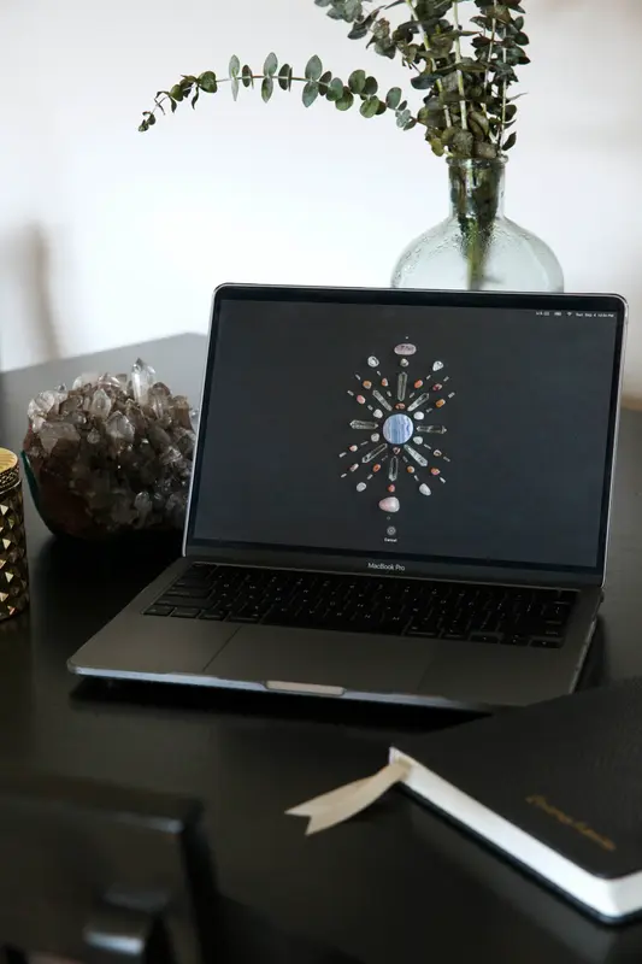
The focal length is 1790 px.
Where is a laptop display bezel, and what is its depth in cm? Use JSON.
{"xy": [393, 559], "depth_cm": 123.2}
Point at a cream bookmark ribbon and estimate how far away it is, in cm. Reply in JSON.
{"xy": [349, 798], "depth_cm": 99.2}
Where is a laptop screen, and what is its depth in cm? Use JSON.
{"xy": [410, 429], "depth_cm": 123.8}
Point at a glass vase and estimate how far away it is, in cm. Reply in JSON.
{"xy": [478, 241], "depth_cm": 143.8}
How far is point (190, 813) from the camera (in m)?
0.853
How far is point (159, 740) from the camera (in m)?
1.072
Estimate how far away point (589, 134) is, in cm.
169.1
